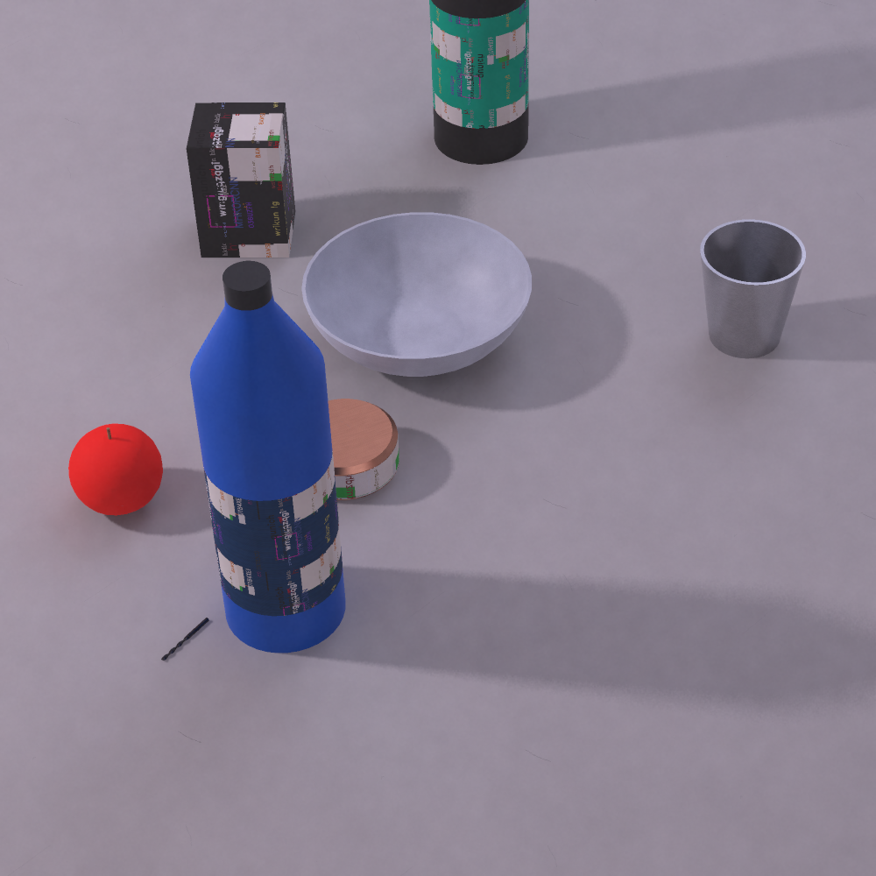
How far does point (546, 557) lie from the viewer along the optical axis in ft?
5.009

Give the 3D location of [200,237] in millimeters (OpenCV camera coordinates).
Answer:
(-206, -174, 1780)

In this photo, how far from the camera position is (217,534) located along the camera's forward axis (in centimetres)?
141.2

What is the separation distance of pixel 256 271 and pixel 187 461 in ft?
1.172

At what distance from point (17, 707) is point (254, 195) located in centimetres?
52.0

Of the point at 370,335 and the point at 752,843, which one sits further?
the point at 370,335

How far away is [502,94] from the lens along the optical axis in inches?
72.26

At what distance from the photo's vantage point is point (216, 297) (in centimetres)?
175.6

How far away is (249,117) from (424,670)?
1.790 ft

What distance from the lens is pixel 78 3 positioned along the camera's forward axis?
6.902 feet

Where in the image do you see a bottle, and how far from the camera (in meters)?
[269, 469], 1.340 meters

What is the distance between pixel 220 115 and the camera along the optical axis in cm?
174.7

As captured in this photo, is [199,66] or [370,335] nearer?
[370,335]

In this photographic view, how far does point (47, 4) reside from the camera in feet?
6.899

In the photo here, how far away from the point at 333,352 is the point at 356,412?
0.119 m

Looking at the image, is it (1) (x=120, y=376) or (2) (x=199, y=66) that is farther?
(2) (x=199, y=66)

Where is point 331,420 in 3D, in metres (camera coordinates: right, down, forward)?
(-0.082, -0.014, 1.590)

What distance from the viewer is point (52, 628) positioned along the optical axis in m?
1.489
